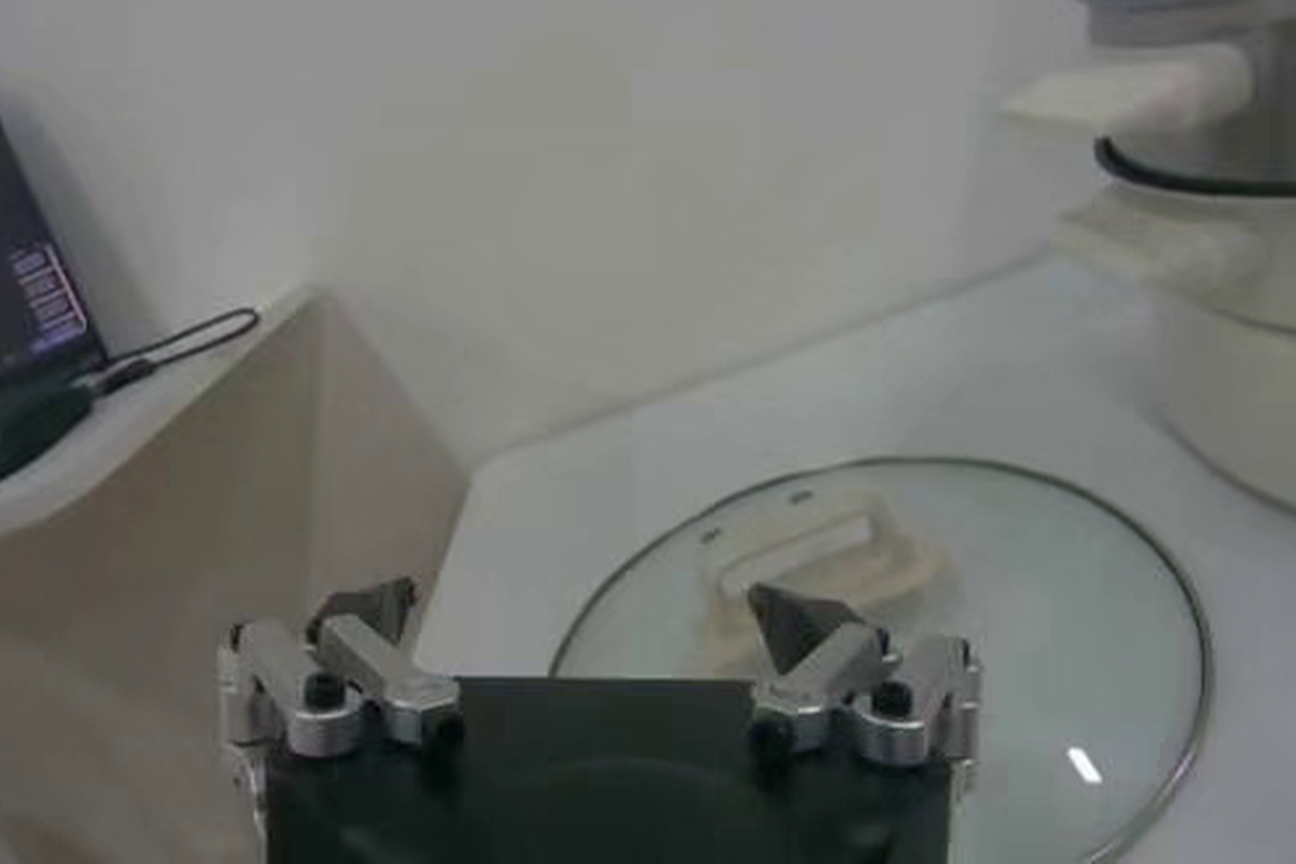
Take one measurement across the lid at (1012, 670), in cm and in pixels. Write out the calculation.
True size ≈ 26.5 cm
Endpoints: (690, 522), (1194, 755)
Size in pixels = sqrt((1194 - 690)^2 + (755 - 522)^2) = 555 px
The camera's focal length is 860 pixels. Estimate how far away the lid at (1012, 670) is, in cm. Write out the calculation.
Distance from the camera = focal length * true size / size in pixels = 860 * 26.5 / 555 = 41.1 cm
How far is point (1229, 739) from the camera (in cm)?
28.2
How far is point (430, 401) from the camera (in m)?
0.738
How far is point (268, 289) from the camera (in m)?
0.712
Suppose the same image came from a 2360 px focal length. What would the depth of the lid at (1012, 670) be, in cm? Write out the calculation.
Distance from the camera = focal length * true size / size in pixels = 2360 * 26.5 / 555 = 112.7 cm
